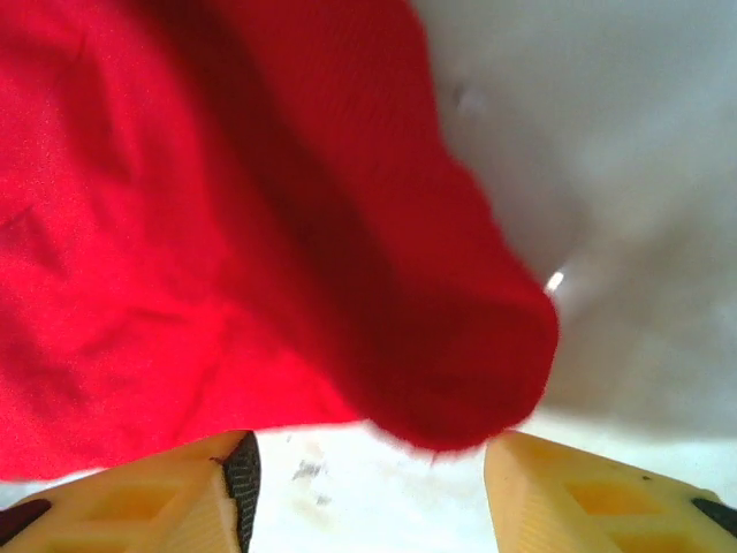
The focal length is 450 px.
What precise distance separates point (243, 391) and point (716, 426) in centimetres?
10.7

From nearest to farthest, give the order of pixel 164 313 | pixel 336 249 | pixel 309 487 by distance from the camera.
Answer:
pixel 336 249
pixel 164 313
pixel 309 487

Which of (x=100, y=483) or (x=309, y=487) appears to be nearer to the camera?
(x=100, y=483)

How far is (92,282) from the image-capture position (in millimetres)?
118

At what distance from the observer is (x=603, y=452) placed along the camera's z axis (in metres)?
0.095

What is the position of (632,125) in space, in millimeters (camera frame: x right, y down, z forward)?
(36, -22, 62)

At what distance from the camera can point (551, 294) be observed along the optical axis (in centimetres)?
8.0

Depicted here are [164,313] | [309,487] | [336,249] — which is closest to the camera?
[336,249]

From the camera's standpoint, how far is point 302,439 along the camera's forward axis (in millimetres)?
141

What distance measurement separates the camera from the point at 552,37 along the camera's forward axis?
60mm

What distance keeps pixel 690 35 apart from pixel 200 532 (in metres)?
0.093

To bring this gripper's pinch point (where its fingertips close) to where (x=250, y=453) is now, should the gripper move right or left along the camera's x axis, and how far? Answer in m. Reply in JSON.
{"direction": "left", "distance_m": 0.024}

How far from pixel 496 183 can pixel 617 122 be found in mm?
19

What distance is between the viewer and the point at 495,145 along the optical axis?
0.232ft

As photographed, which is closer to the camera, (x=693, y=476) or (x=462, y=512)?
(x=693, y=476)

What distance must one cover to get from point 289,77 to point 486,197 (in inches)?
1.52

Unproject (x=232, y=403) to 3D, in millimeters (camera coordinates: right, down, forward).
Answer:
(-39, 35, 129)

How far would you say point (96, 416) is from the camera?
0.155 meters

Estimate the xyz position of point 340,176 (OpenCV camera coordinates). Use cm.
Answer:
(-0.5, -1.9, 8.1)

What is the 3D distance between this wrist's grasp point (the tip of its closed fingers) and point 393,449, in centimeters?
3.4

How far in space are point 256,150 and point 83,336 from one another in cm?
9.4

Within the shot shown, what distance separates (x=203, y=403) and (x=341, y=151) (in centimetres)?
9.0

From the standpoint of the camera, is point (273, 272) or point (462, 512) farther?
point (462, 512)

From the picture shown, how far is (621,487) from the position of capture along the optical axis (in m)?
0.069

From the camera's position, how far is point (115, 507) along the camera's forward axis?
68 millimetres

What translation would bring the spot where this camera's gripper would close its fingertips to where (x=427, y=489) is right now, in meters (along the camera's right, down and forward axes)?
(0.016, 0.024, 0.035)

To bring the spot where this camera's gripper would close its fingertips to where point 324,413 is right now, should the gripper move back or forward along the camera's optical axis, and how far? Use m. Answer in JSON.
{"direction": "forward", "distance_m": 0.027}
